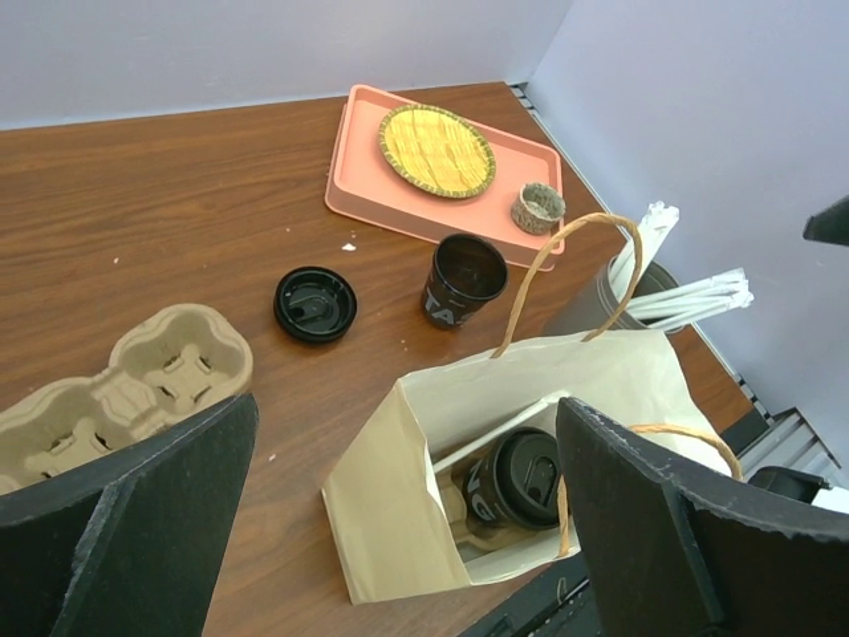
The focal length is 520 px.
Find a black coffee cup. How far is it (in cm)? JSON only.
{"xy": [467, 278], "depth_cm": 61.6}
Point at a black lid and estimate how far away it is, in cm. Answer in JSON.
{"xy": [313, 299], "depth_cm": 58.2}
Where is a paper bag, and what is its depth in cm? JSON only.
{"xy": [395, 550], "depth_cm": 33.2}
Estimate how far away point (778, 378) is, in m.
0.78
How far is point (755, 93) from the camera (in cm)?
69.9
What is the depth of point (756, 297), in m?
0.78
